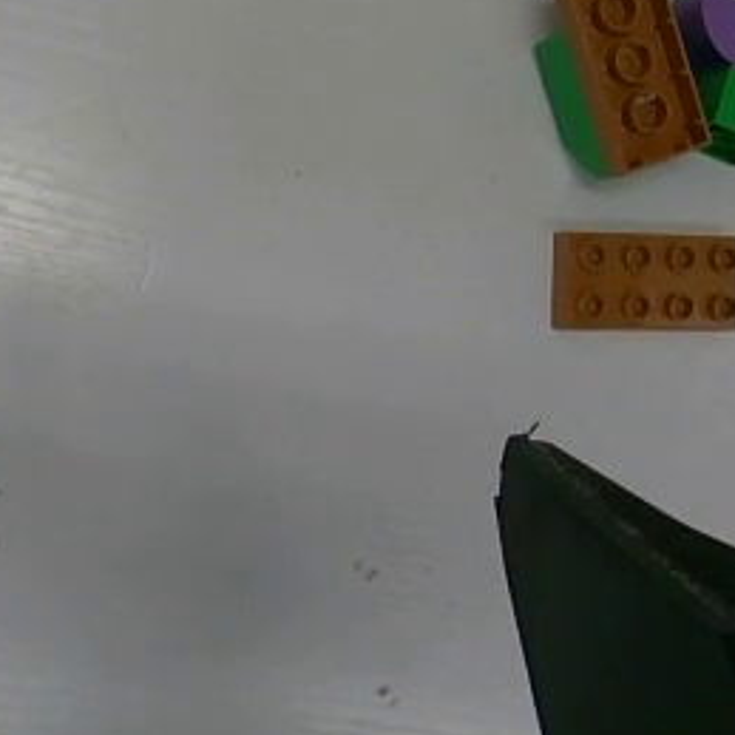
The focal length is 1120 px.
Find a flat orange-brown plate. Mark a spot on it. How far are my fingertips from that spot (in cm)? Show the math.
Where the fingertips would meet: pixel (189, 455), depth ~ 14.9 cm
Flat orange-brown plate: pixel (648, 282), depth ~ 36.2 cm
Forward = object depth - fingertip depth = 36.2 - 14.9 = 21.3 cm
Right of the fingertips ~ 14.0 cm
Down from the fingertips ~ -3.2 cm
Straight-line distance = sqrt(forward**2 + right**2 + down**2) = sqrt(21.3**2 + 14.0**2 + (-3.2)**2) = 25.7 cm
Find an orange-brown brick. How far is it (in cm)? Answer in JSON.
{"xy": [628, 61], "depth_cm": 33.9}
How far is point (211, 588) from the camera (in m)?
0.345
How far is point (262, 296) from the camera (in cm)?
34.4
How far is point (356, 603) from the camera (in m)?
0.354
